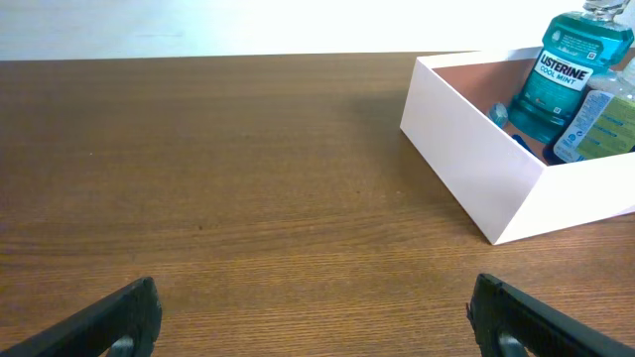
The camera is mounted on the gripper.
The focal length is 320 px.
Prompt: Give me the fingertip distance to the teal mouthwash bottle at (587,41).
A: 21 centimetres
B: 39 centimetres
Response: B

